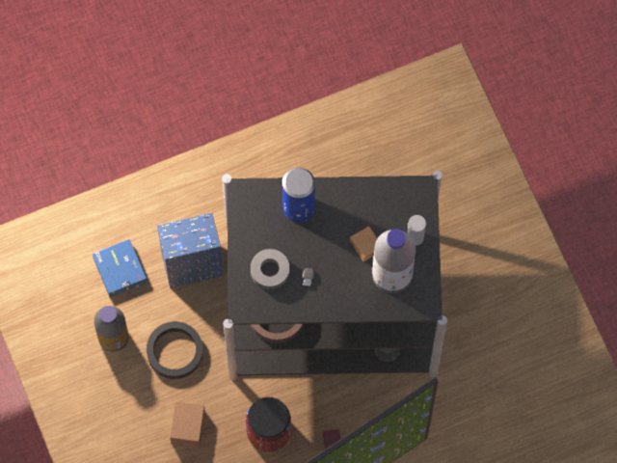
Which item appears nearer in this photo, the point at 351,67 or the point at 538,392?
the point at 538,392

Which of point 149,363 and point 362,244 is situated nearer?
point 362,244

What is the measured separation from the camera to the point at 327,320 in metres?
4.384

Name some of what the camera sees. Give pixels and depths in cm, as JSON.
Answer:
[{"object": "box", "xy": [187, 423], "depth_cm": 462.5}, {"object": "bottle", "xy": [111, 328], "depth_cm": 459.8}]

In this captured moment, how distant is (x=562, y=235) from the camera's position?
5.426 m

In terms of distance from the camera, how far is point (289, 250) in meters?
4.422

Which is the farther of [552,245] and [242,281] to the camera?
[552,245]

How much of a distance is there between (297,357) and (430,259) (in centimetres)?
39.7

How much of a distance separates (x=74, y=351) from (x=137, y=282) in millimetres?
166

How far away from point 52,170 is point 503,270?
1.150m

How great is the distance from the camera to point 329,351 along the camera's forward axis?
184.96 inches

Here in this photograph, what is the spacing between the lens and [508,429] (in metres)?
4.663

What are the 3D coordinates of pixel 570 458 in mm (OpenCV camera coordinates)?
(460, 399, 4647)

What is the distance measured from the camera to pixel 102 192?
4.801 metres

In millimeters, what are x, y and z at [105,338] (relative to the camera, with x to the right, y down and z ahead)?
(-355, 186, 4625)

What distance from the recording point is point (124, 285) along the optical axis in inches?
185.59

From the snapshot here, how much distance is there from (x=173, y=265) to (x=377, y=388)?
0.425 meters

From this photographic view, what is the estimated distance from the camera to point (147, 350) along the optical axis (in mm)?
4682
